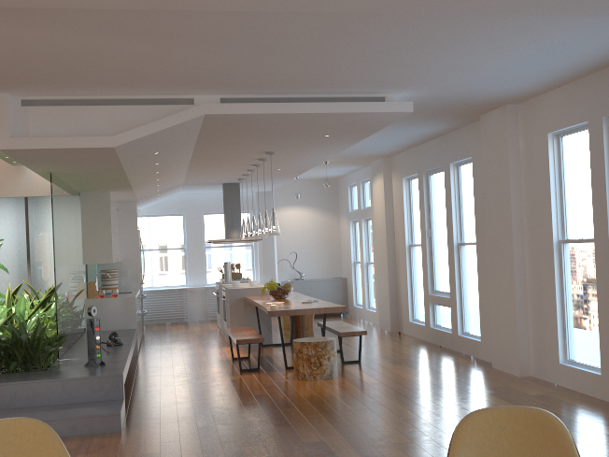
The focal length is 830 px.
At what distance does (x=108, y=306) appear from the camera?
1144 cm

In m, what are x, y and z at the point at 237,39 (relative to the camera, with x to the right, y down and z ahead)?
(-0.42, -1.18, 5.21)

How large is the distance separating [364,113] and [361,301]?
857 centimetres

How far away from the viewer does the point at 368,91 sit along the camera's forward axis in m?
7.13

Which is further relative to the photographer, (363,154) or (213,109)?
(363,154)

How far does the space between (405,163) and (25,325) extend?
5.96m

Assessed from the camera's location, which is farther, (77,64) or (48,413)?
(48,413)

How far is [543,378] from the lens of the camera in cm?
787

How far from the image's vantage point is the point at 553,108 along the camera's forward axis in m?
7.44

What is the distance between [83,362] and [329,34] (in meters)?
4.55

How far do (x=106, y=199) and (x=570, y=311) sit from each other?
6621 mm

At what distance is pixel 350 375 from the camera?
8802mm

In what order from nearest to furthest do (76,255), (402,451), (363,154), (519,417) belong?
(519,417) < (402,451) < (76,255) < (363,154)

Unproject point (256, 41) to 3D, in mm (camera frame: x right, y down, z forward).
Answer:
(-303, -1183, 5270)

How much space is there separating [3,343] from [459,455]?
5.67 metres

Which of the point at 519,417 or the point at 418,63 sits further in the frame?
the point at 418,63

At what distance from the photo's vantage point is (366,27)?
502cm

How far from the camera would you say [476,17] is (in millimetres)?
4872

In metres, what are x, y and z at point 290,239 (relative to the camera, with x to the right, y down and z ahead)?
(-0.28, 0.22, 16.50)

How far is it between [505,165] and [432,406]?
105 inches

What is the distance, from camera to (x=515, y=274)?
812cm

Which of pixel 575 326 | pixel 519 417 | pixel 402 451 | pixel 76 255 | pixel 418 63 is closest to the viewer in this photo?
pixel 519 417

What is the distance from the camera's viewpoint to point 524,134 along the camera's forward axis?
26.4 ft
